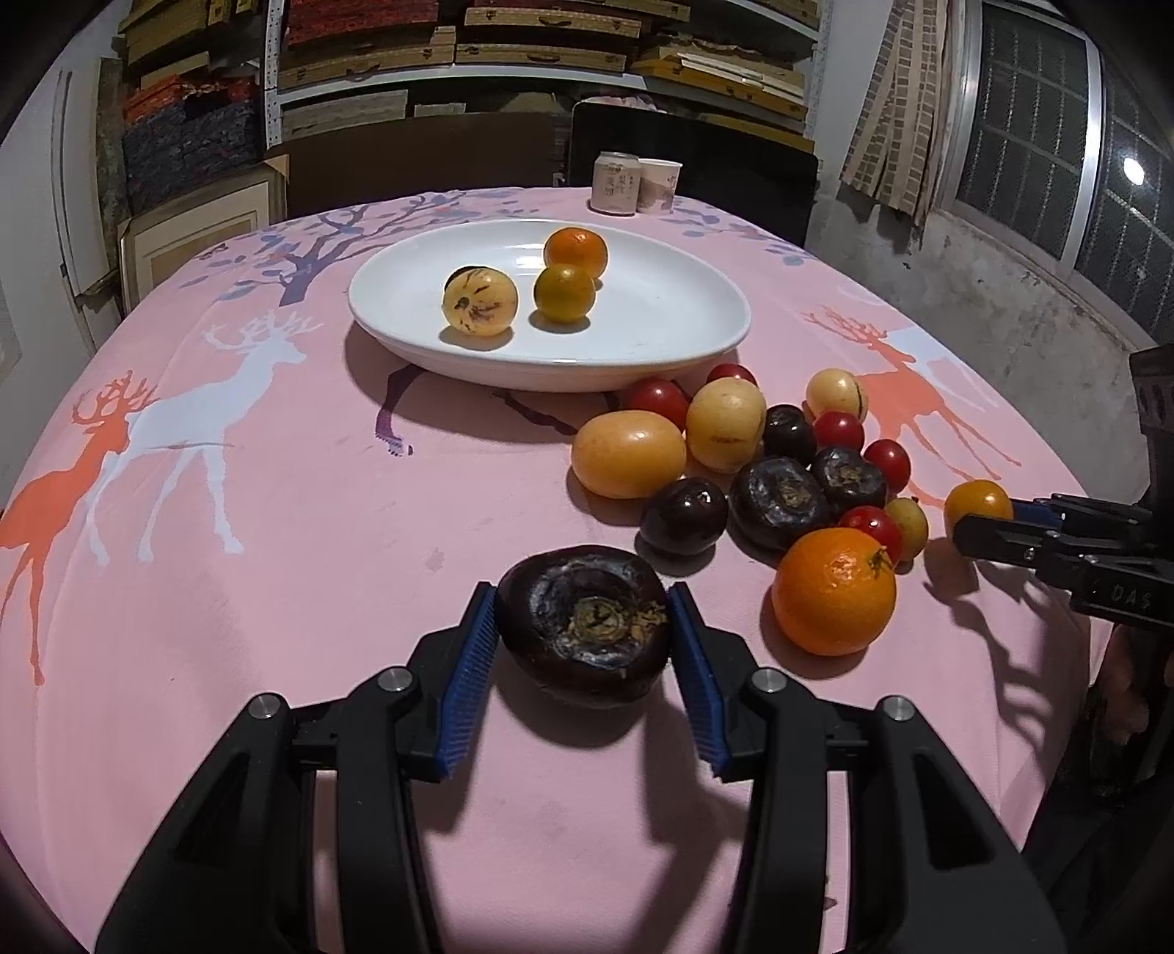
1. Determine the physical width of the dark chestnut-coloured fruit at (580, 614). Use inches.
Looks like 1.6 in.
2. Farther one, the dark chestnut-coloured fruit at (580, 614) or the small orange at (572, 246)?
The small orange is the more distant one.
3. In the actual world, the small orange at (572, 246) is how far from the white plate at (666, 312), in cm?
I'd say 8.0 cm.
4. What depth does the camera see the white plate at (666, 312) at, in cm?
It's 29.5 cm away.
